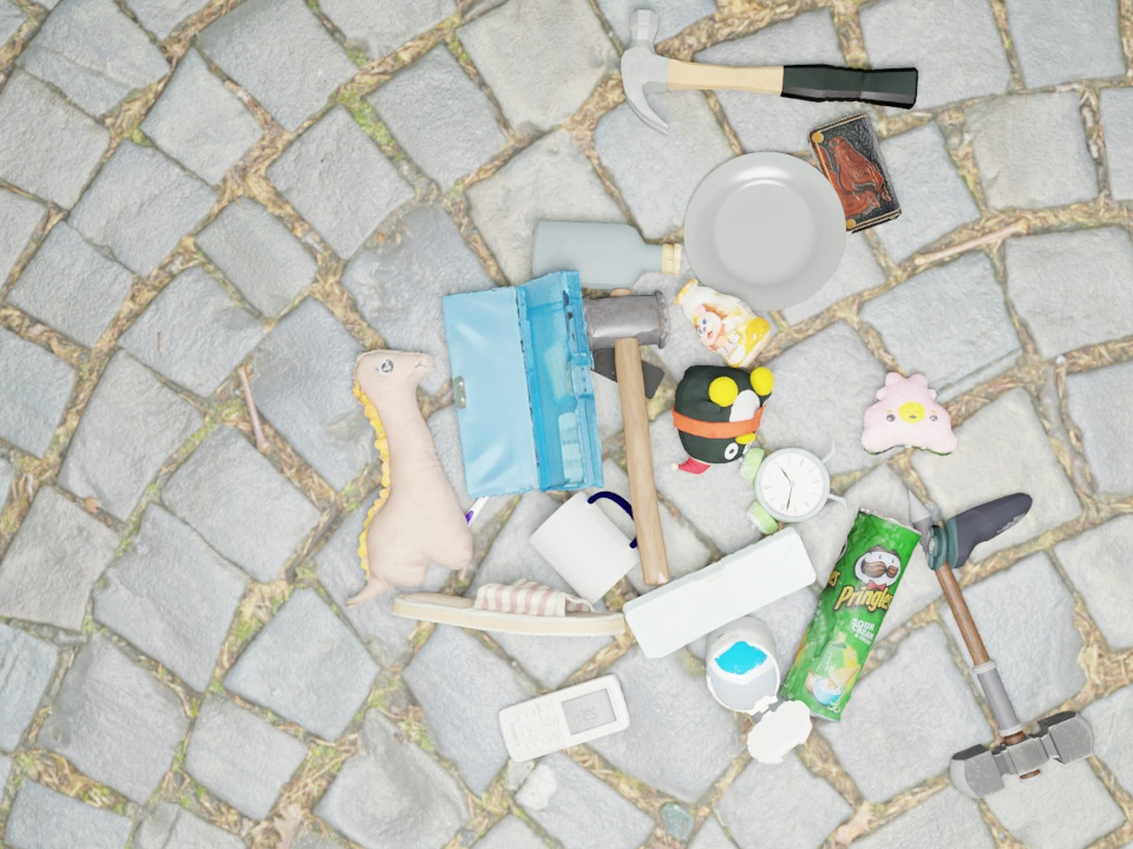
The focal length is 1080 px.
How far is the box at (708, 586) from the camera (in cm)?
114.7
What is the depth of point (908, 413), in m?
1.142
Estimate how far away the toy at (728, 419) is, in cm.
115.6
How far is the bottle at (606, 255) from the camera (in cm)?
119.7
